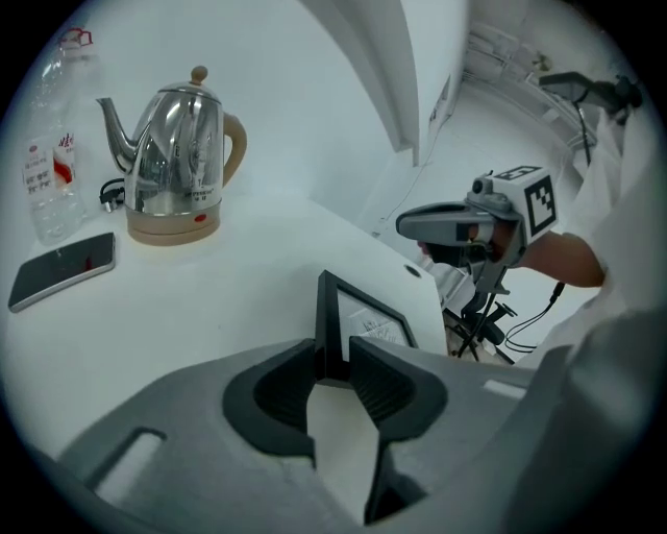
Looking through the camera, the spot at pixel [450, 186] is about 165.9 centimetres away.
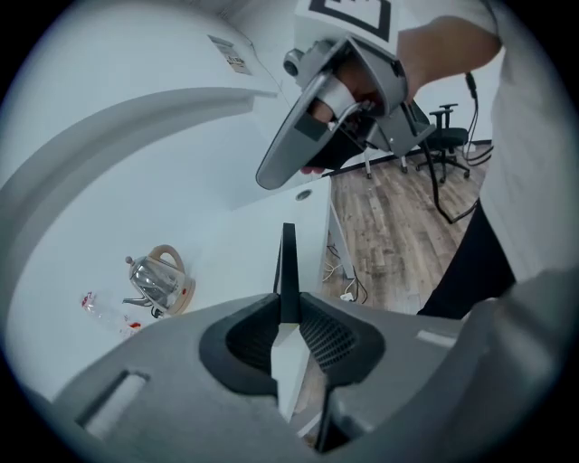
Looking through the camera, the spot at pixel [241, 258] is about 38.6 centimetres away.
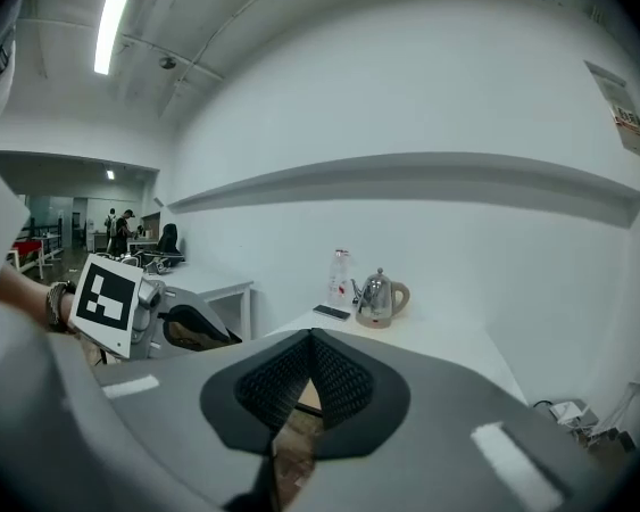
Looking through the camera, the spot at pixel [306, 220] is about 100.0 centimetres away.
